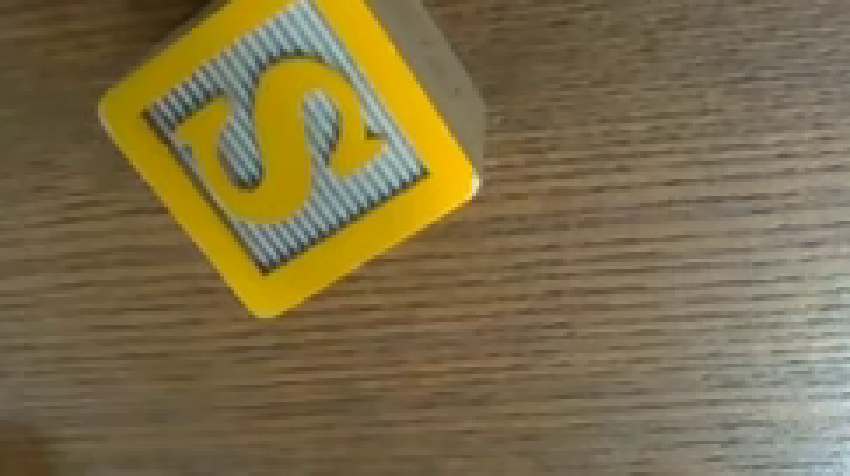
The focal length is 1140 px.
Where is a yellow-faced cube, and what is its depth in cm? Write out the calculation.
Pixel: (295, 120)
Endpoints: (220, 3), (391, 242)
Apparent size = sqrt((391 - 220)^2 + (242 - 3)^2) = 294 px
Actual size ≈ 3.0 cm
Depth = focal length * actual size / apparent size = 1140 * 3.0 / 294 = 11.6 cm
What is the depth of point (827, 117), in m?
0.143
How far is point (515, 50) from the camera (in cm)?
14.3
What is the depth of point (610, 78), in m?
0.143
